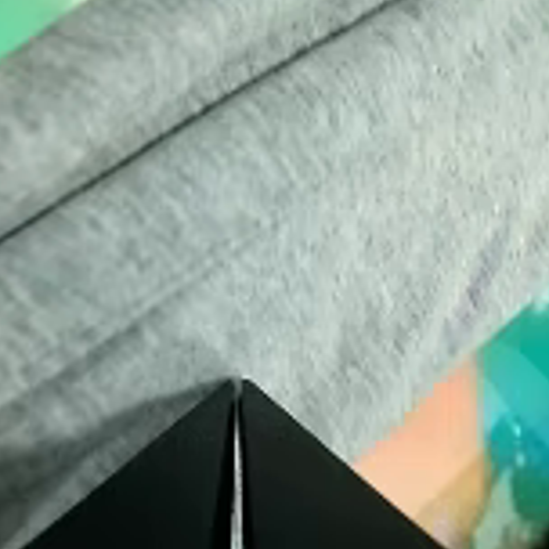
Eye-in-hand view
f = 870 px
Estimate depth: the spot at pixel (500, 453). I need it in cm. around 33.8 centimeters
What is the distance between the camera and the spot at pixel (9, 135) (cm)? around 12.8 centimeters
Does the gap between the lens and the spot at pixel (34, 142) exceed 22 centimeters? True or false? false
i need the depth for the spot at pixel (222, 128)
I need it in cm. around 15.0 centimeters
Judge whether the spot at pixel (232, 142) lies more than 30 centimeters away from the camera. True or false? false
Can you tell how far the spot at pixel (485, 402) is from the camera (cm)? around 30.8 centimeters
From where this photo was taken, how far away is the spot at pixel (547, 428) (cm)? around 36.0 centimeters
